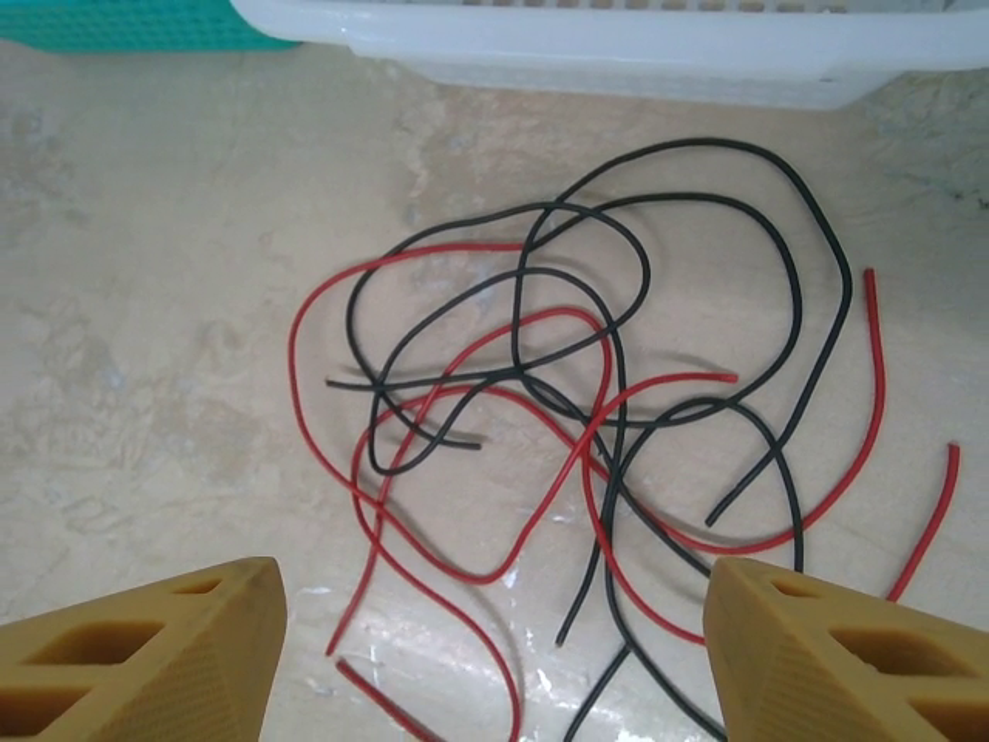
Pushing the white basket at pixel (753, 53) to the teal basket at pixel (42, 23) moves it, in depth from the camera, farther
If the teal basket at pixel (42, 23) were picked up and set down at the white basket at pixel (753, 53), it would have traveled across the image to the right.
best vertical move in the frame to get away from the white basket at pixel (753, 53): down
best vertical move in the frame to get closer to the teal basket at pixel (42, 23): up
